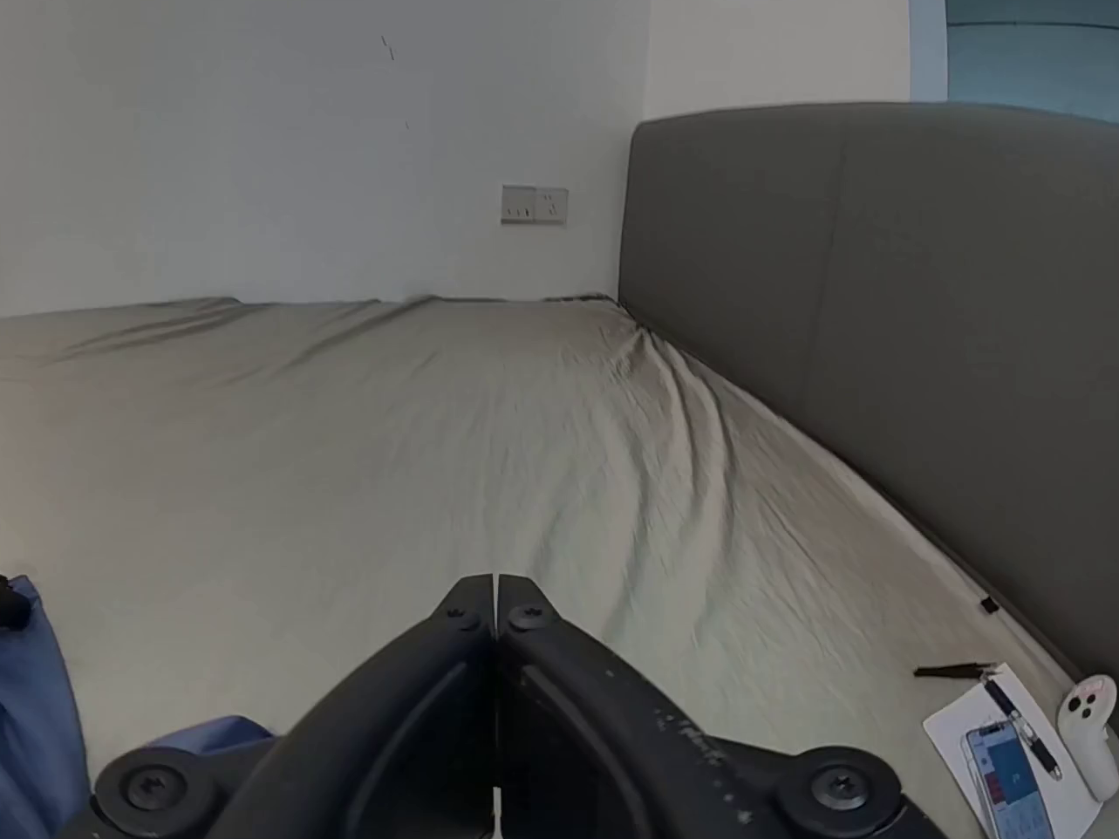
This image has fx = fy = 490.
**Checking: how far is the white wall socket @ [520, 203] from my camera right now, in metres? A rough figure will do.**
About 1.24 meters.

